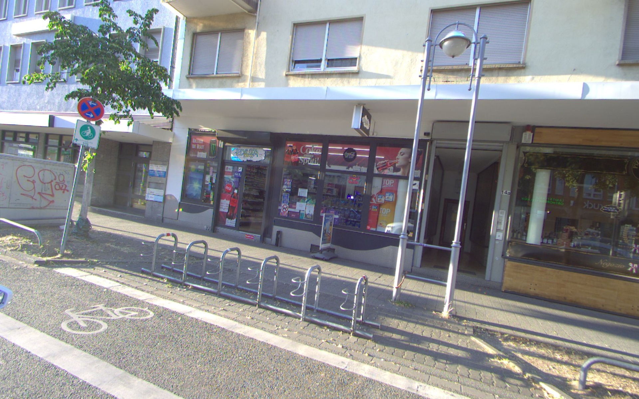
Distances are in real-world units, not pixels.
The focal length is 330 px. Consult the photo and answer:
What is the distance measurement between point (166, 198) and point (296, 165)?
17.0ft

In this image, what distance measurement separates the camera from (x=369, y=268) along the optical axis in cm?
809

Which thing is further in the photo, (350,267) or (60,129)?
(60,129)

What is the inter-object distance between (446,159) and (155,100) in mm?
8358

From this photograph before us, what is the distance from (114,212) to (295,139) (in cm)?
804

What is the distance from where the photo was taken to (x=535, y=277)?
282 inches

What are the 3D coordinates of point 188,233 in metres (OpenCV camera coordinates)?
(-4.04, 0.75, 10.05)

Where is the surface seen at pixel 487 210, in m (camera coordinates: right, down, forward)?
(5.22, 0.06, 10.32)

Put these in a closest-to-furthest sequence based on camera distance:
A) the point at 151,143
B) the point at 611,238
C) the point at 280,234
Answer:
the point at 280,234 < the point at 151,143 < the point at 611,238

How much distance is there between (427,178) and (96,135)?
7.16m

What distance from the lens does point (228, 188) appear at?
10.6 meters

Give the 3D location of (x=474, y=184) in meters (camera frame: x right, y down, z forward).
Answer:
(6.01, -0.92, 12.83)

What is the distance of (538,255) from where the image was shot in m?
7.18

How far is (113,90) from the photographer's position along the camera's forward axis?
711cm

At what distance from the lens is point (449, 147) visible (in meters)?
7.99

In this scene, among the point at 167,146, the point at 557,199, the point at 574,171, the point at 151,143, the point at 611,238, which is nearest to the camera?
the point at 574,171

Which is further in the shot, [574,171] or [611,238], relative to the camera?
[611,238]

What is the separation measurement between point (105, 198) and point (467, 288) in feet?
45.8

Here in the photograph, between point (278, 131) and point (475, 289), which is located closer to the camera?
point (475, 289)

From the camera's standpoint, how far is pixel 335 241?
29.8 feet

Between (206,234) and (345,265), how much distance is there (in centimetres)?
469

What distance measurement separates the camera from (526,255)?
7248 millimetres

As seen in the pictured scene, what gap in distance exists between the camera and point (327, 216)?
28.4ft
